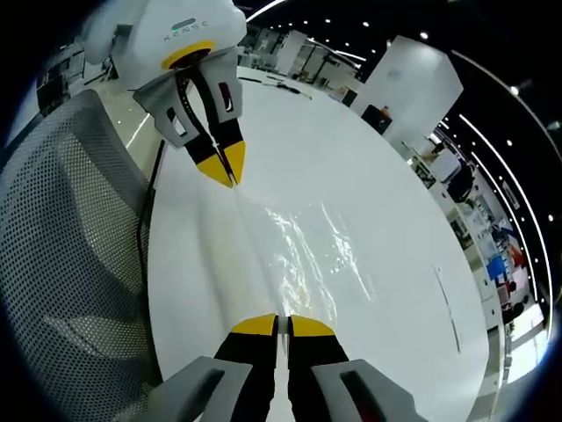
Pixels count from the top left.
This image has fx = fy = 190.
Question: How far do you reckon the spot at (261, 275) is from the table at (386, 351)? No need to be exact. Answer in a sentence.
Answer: A straight line from the spot at (261, 275) to the table at (386, 351) would be 21 cm long.

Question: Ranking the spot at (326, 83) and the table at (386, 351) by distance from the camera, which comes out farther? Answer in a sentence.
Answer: Between the spot at (326, 83) and the table at (386, 351), the object deeper in the scene is the spot at (326, 83).

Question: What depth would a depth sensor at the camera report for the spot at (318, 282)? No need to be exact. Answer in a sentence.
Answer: The camera is separated from the spot at (318, 282) by 21 cm.

